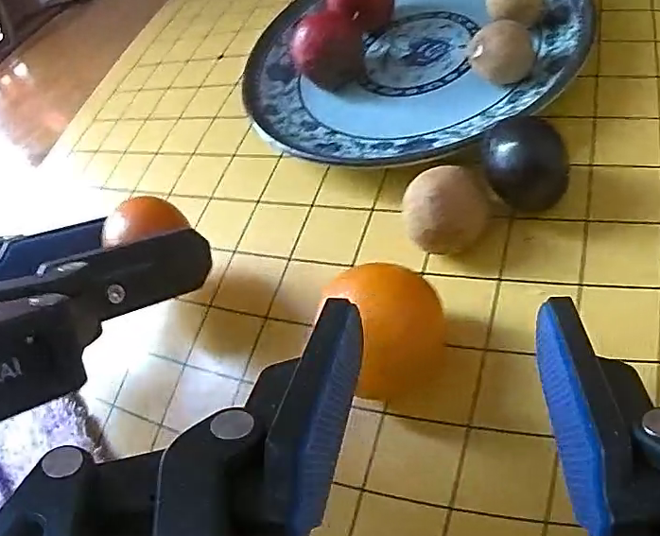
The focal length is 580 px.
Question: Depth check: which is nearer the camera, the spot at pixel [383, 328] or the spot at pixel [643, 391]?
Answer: spot at pixel [643, 391]

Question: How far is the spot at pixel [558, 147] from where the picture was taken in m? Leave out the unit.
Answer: 0.15

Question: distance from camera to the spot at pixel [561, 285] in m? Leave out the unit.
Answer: 0.15

